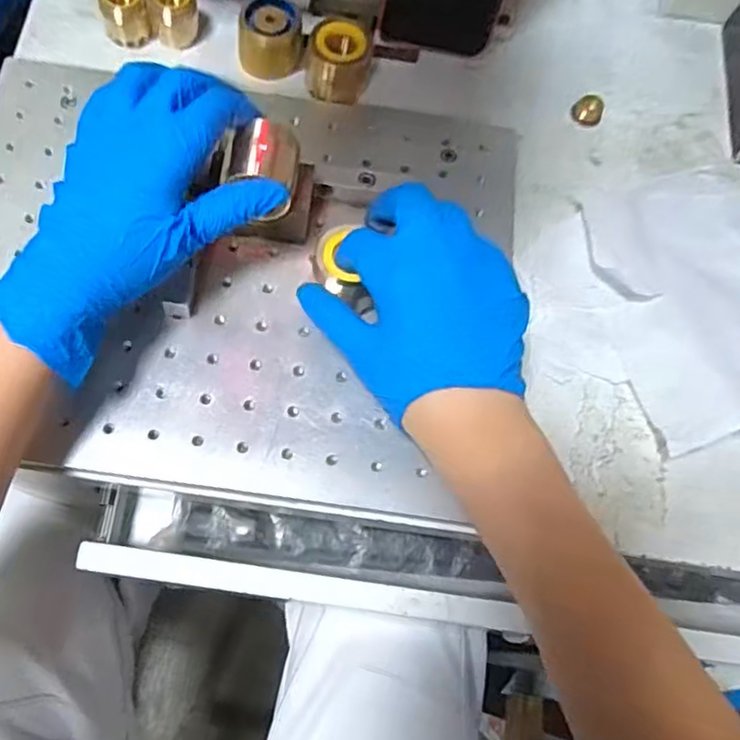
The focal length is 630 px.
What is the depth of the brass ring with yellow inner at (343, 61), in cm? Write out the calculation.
Endpoints: (339, 18), (339, 104)
Actual size ≈ 5.6 cm
Size in the image = 104 - 18 = 86 px
Depth = focal length · actual size / size in the image = 630 · 5.6 / 86 = 41.0 cm
